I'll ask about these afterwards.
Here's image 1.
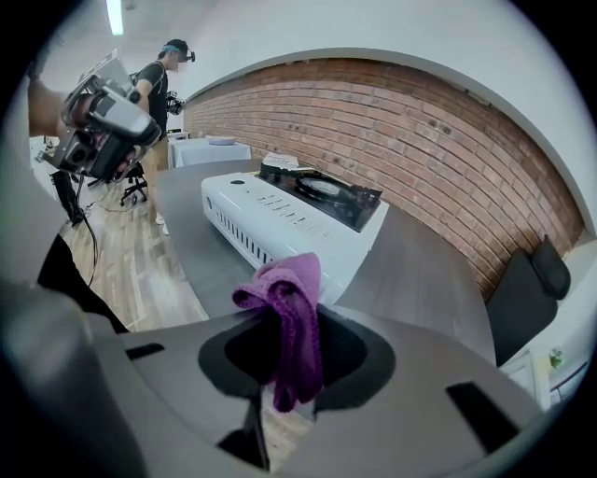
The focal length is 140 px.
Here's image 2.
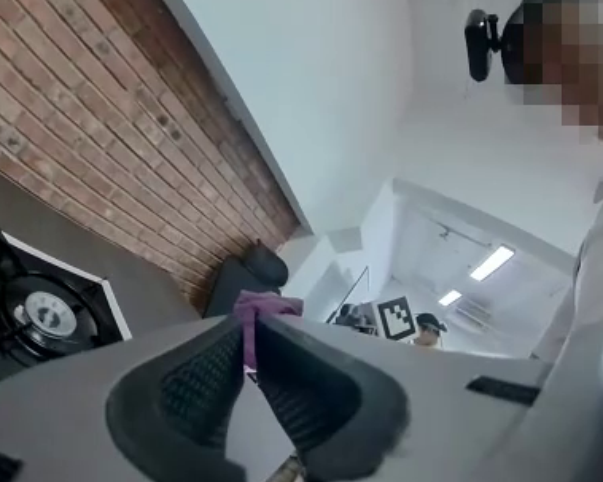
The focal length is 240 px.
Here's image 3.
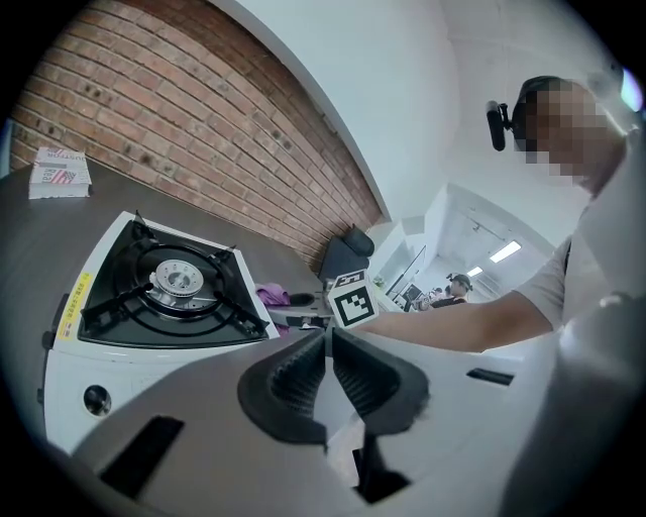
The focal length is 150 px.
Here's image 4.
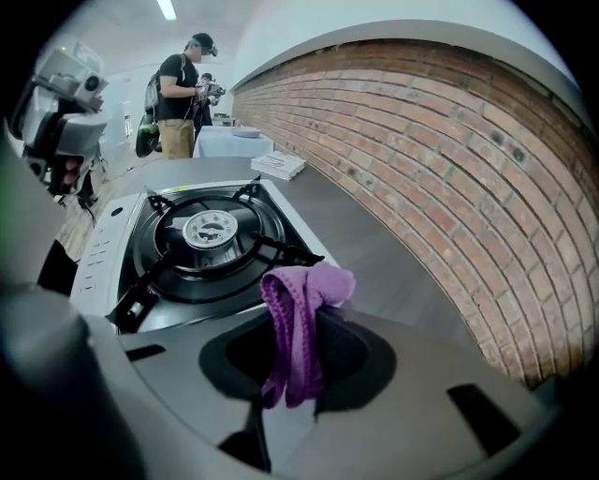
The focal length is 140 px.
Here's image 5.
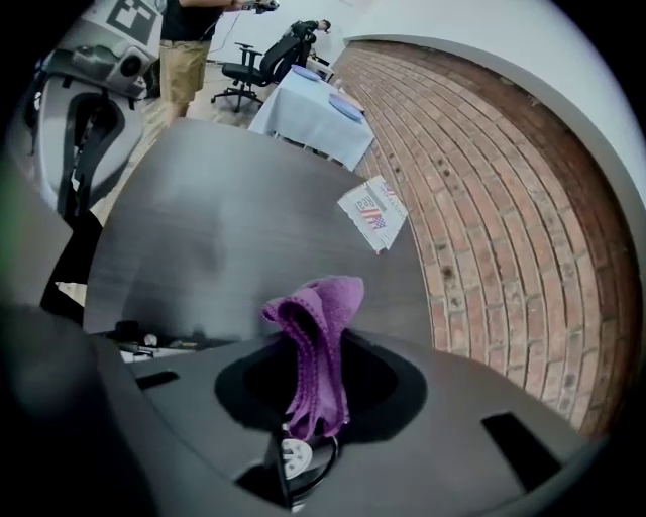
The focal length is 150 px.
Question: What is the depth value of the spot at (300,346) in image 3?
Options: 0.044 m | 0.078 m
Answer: 0.078 m

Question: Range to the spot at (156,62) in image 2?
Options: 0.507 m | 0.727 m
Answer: 0.507 m

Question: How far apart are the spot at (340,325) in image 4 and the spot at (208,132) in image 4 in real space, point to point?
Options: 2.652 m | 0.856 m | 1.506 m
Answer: 1.506 m

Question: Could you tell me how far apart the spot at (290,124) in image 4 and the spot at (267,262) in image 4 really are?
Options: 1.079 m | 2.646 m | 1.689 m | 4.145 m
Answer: 1.079 m

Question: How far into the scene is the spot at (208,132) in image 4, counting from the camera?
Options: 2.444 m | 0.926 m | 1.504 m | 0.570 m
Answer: 0.926 m

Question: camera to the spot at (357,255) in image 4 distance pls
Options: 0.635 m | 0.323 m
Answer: 0.323 m

